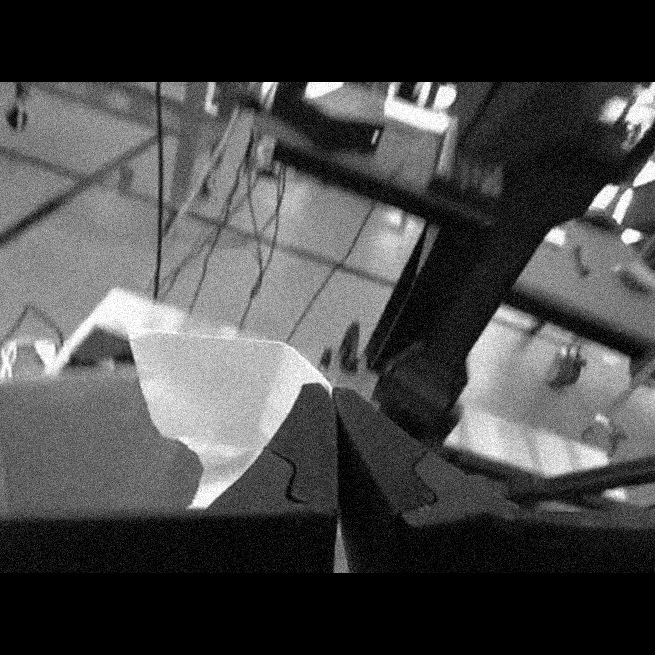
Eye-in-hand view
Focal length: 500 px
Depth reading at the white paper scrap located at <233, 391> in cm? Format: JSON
{"answer_cm": 13.8}
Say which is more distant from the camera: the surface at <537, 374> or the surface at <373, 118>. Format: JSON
{"answer": "surface at <537, 374>"}
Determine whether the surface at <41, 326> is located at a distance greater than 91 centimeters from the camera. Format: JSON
{"answer": true}
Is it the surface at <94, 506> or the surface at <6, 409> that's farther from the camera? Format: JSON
{"answer": "surface at <94, 506>"}
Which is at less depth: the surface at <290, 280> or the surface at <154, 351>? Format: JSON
{"answer": "surface at <154, 351>"}
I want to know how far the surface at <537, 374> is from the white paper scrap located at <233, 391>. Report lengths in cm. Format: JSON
{"answer_cm": 229.0}
